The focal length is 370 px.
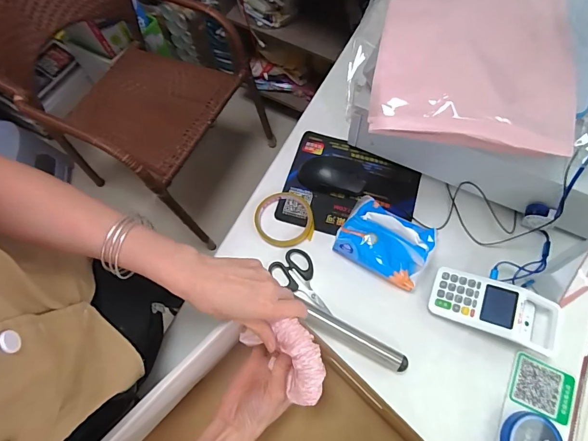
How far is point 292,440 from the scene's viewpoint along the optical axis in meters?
0.475

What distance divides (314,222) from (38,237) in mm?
358

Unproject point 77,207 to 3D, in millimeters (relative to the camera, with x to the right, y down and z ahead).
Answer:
(-194, -12, 350)

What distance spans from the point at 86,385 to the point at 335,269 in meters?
0.333

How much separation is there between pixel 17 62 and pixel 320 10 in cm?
84.1

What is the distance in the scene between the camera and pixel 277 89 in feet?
4.809

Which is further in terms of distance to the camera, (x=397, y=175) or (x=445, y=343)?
(x=397, y=175)

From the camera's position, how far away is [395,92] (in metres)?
0.438

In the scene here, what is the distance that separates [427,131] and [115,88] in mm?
1085

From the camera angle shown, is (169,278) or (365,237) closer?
(169,278)

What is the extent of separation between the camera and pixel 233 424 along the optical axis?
1.377 feet

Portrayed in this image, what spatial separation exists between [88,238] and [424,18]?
0.458m

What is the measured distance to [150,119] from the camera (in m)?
1.193

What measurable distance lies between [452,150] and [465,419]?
1.231 ft

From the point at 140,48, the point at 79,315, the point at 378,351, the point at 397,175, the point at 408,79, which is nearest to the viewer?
the point at 79,315

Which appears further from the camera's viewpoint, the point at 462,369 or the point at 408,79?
the point at 462,369

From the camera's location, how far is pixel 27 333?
265 millimetres

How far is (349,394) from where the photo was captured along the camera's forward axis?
19.49 inches

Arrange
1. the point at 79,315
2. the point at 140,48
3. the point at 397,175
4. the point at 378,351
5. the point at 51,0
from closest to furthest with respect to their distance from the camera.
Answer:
1. the point at 79,315
2. the point at 378,351
3. the point at 397,175
4. the point at 51,0
5. the point at 140,48

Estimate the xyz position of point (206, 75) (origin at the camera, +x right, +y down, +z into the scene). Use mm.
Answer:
(-267, -448, 1175)

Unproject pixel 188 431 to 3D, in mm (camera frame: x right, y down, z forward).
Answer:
(-131, 265, 480)

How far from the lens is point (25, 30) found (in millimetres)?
991

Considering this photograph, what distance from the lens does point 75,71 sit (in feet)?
4.677
